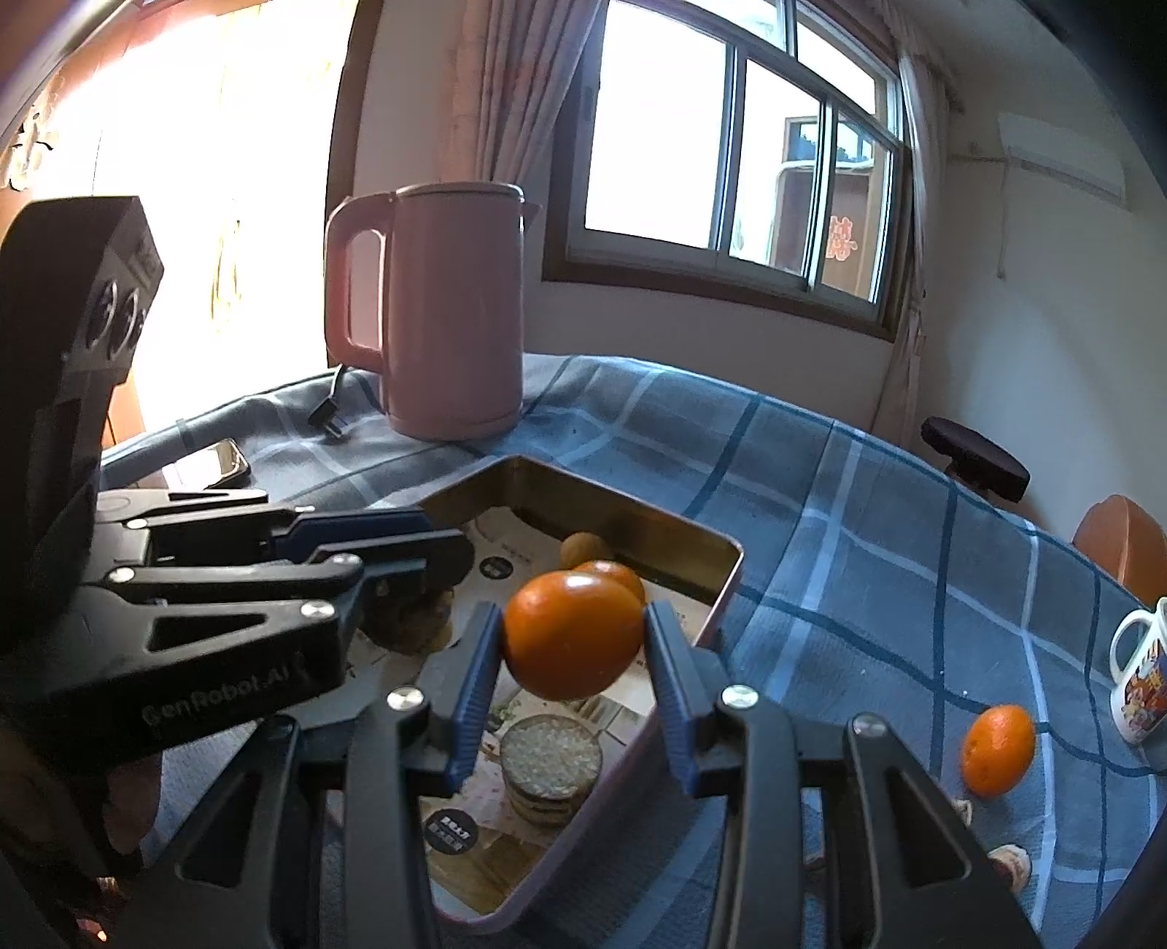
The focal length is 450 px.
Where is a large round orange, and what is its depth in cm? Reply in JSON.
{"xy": [573, 631], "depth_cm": 10.2}
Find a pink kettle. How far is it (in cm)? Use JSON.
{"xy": [447, 360], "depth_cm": 35.9}
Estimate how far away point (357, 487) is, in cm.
29.5
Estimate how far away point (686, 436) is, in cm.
37.5
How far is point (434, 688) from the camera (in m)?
0.081
